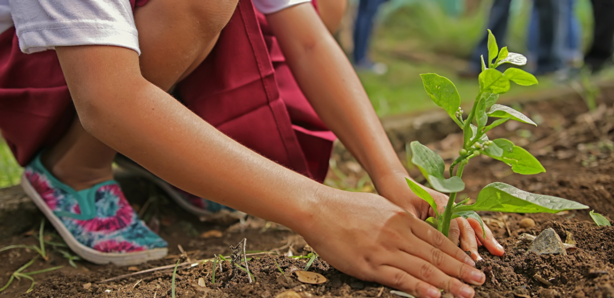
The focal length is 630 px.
Side to side, the width of the tie-dye sneaker located at (92, 218) is about 80 millimetres.
Measured end to end, the twig located at (173, 266) is approximately 159 millimetres.
The estimated depth of the twig located at (173, 266) from the camera is 575 millimetres.
The real-world width of the green seedling located at (482, 144) is close to 135 millimetres.
From the lens, the tie-dye sneaker located at (92, 218) is about 621 millimetres away.
